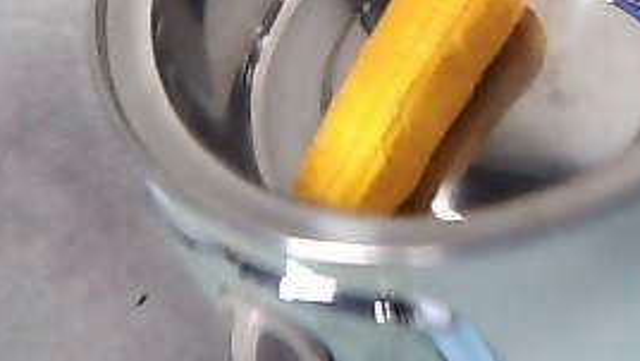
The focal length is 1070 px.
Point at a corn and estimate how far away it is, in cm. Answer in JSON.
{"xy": [416, 72], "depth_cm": 36.3}
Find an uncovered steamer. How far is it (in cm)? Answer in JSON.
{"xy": [474, 355], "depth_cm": 29.8}
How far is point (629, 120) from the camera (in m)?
0.384
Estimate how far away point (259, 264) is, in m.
0.301
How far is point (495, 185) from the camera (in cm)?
38.6
